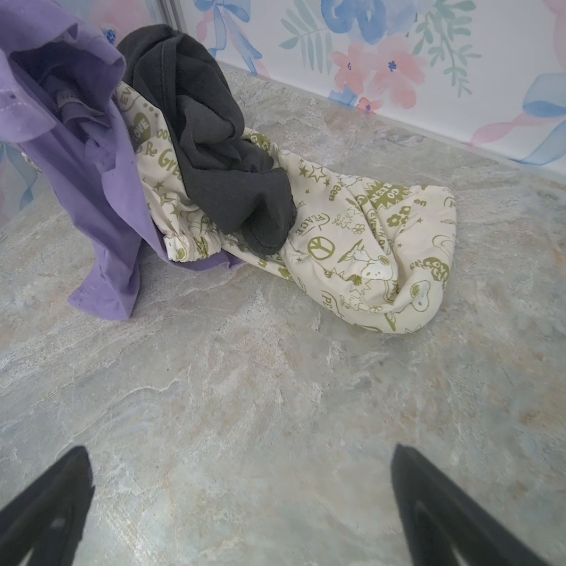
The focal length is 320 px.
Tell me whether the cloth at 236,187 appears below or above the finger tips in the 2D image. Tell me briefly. In the 2D image, the cloth at 236,187 is above the finger tips.
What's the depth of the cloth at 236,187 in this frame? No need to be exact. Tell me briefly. Estimated at 32 cm.
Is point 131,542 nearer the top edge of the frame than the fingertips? No.
